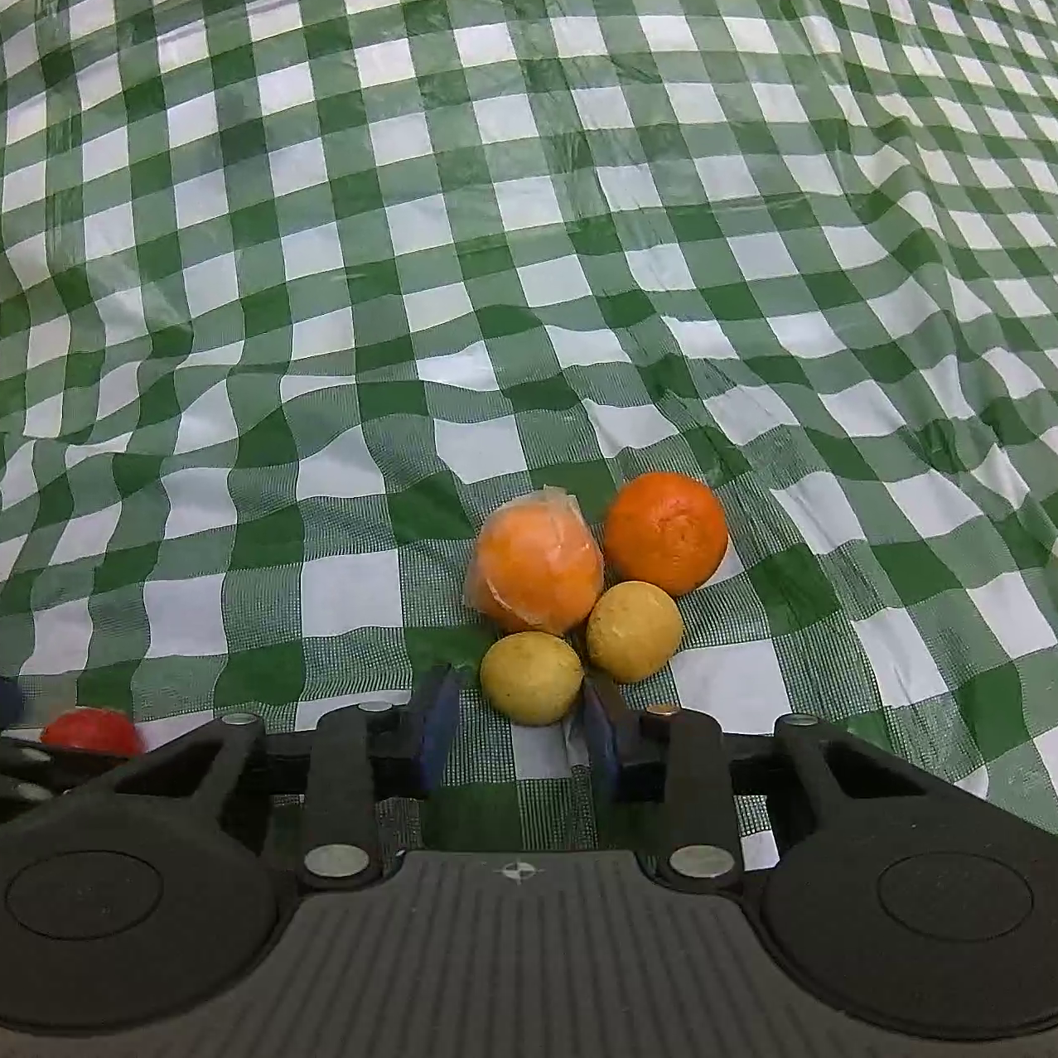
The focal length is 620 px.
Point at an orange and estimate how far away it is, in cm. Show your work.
Location: (666, 532)
Opposite edges: (608, 510), (725, 551)
Size in the image = sqrt((725 - 608)**2 + (551 - 510)**2) = 124 px
Physical size ~ 3.7 cm
Distance = focal length * physical size / size in the image = 620 * 3.7 / 124 = 18.5 cm
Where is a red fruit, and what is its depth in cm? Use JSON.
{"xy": [91, 731], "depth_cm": 13.8}
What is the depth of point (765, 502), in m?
0.19
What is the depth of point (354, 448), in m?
0.23
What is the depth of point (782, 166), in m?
0.30
